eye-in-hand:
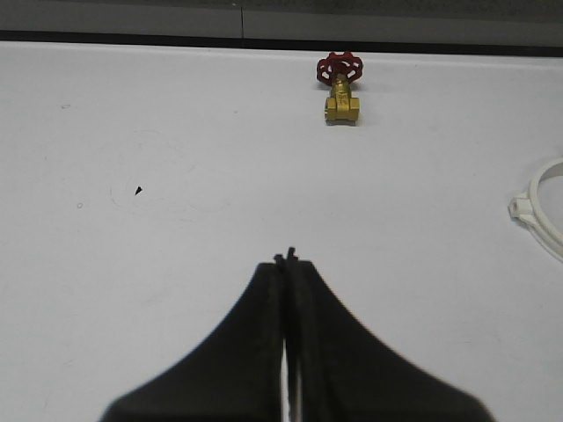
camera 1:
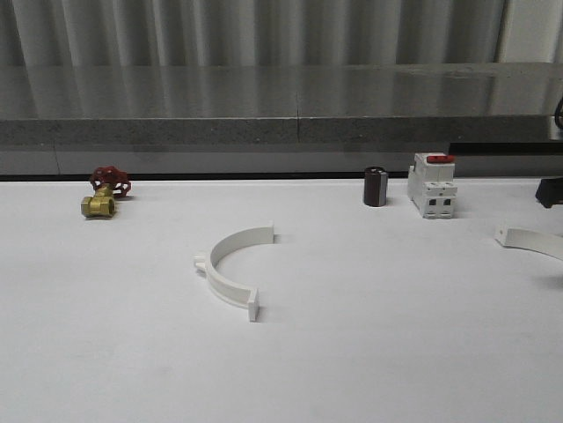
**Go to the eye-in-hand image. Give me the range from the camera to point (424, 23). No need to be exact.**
53 cm.

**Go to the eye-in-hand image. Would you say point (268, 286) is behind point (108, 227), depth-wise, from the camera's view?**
No.

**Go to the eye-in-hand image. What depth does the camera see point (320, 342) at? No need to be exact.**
8 cm.

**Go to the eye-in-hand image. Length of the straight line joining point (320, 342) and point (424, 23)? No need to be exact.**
54 cm.

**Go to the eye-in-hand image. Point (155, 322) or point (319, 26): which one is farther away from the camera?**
Point (319, 26).

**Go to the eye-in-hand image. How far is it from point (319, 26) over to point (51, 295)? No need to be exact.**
42 cm.

